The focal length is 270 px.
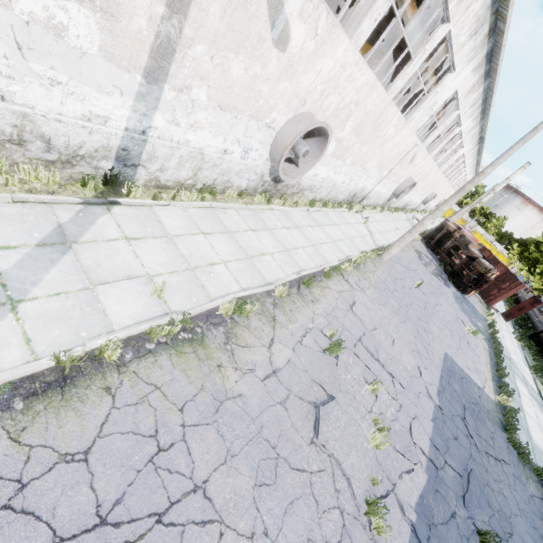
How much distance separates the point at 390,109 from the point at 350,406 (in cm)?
1190

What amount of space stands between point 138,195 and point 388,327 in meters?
9.08

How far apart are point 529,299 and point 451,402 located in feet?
72.2

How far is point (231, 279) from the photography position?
664 cm

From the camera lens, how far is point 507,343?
64.2ft

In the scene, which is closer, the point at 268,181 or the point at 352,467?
the point at 352,467

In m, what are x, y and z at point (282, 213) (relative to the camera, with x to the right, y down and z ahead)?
(0.43, -2.37, 11.07)

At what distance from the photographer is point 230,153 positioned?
789 centimetres

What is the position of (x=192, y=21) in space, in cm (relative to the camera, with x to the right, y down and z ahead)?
(-140, -440, 478)

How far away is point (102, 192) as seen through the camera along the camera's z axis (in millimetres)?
6027

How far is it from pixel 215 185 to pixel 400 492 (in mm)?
8976

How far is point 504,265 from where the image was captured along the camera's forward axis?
24641 millimetres

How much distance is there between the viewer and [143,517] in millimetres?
3117

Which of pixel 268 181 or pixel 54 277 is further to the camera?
pixel 268 181

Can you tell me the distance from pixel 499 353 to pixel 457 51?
15383 millimetres

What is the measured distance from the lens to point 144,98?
5309 mm

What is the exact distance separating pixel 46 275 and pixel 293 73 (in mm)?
7134

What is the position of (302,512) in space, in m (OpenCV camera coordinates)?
(0.47, 3.67, 4.14)

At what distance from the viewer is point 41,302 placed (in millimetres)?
3924

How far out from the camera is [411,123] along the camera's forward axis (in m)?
14.2

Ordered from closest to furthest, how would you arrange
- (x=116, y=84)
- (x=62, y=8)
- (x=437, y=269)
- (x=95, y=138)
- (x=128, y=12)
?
(x=62, y=8) → (x=128, y=12) → (x=116, y=84) → (x=95, y=138) → (x=437, y=269)

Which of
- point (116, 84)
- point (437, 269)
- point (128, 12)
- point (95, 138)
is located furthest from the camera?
point (437, 269)

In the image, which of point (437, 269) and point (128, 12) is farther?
point (437, 269)
